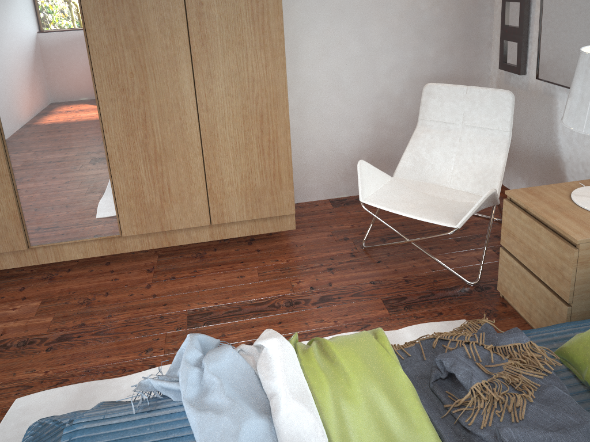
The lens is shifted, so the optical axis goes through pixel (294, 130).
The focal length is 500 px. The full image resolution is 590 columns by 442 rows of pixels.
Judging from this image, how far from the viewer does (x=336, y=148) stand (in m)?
3.22

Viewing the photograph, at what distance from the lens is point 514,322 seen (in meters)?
2.08

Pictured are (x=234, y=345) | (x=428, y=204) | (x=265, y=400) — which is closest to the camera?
(x=265, y=400)

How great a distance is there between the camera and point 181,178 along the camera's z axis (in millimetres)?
2469

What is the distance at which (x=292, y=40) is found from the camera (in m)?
2.98

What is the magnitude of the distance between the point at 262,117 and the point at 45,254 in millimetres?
1273

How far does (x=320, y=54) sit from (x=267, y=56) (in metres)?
0.72

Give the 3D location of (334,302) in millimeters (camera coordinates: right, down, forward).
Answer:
(178, 780, 2269)

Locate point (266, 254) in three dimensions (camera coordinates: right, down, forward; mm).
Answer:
(-153, 669, 2693)

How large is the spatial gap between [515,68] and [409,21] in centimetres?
67

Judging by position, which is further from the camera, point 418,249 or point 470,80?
point 470,80

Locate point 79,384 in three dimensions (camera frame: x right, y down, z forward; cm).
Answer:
(-80, 95, 187)

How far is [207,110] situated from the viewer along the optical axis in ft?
7.87

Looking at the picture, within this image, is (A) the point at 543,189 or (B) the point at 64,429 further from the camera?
(A) the point at 543,189

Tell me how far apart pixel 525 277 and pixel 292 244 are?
47.6 inches

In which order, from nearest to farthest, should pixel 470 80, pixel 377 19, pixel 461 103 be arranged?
pixel 461 103, pixel 377 19, pixel 470 80

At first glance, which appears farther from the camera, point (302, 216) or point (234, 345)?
point (302, 216)

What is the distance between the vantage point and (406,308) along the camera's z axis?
7.22 feet

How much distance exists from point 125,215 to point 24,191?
0.47 m

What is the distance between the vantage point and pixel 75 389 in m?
1.85

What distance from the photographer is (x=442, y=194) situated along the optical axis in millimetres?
2663

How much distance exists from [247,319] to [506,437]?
4.26ft

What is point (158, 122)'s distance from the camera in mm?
2372
